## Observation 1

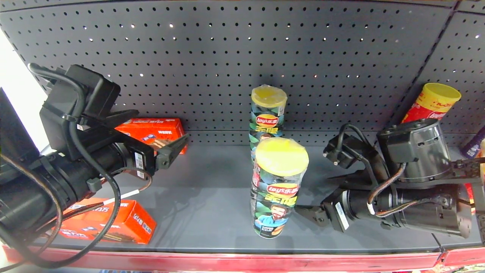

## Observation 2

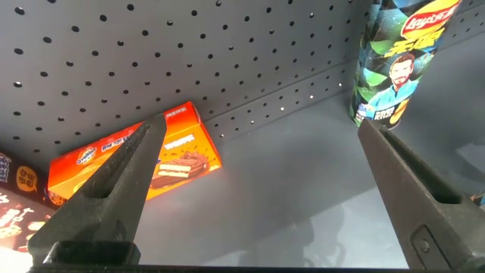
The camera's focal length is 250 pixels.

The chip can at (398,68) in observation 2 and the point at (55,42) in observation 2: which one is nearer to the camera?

The point at (55,42) in observation 2

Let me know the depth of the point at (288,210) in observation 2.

~299 mm

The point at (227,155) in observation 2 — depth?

~366 mm

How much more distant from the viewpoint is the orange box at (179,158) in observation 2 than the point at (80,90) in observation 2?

~57 mm

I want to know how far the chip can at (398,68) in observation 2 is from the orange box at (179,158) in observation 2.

~273 mm

